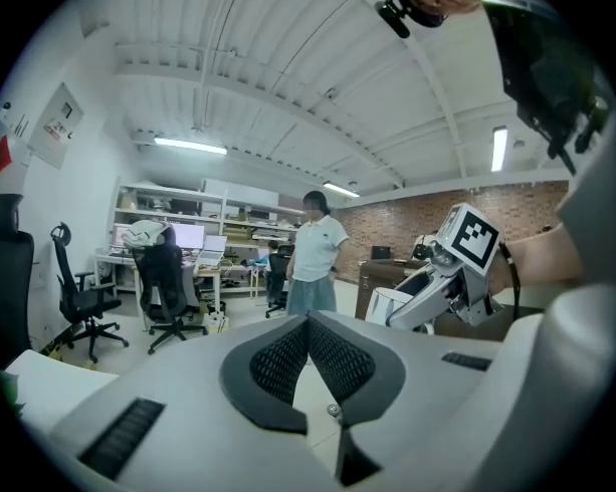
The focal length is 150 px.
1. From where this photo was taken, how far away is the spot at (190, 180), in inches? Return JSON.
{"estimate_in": 116.1}
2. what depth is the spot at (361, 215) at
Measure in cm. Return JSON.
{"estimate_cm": 441.2}
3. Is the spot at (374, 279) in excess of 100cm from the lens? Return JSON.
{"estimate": false}
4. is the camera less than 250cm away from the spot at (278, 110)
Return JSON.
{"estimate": true}
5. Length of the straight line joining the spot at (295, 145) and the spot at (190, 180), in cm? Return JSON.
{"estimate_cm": 269.2}
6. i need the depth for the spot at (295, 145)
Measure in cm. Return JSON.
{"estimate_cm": 241.9}
